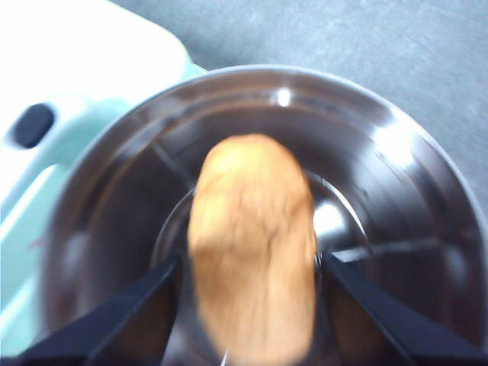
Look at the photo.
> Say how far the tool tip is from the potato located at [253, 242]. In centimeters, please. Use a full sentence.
Measured from the fingertips, the potato located at [253, 242] is 0.8 cm away.
